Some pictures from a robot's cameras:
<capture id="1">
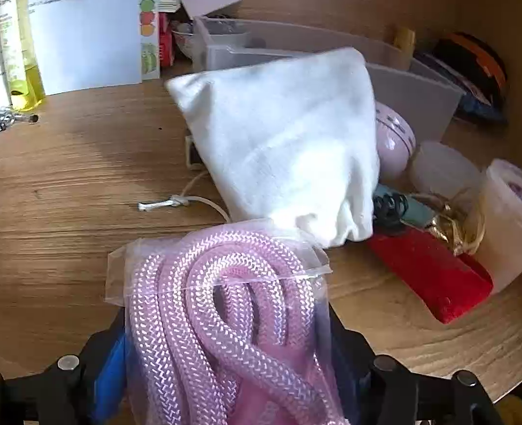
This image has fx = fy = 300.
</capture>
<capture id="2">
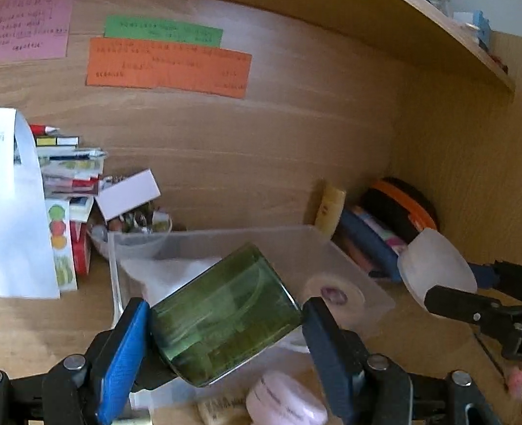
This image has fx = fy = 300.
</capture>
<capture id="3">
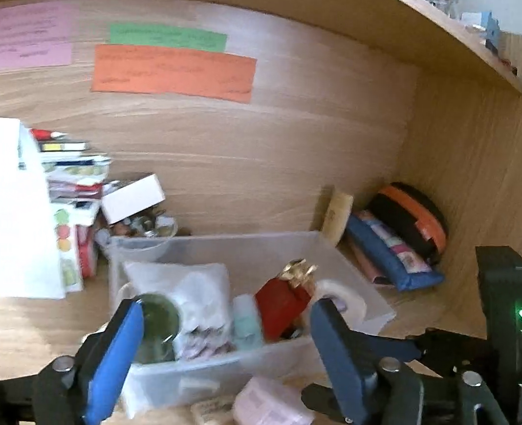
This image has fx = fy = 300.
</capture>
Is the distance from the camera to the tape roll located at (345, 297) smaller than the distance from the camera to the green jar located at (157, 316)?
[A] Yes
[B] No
[B]

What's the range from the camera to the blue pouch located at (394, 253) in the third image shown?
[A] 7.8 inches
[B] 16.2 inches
[B]

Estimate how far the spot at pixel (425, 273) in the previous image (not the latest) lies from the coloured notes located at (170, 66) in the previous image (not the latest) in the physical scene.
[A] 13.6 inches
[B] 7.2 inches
[A]

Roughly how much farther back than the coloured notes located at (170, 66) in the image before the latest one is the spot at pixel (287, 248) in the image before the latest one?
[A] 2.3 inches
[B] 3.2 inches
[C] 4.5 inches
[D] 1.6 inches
[A]

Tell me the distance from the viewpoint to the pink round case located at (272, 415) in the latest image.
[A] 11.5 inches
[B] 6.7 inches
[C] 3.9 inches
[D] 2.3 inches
[B]

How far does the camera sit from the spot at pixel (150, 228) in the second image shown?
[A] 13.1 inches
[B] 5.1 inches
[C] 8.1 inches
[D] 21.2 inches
[A]

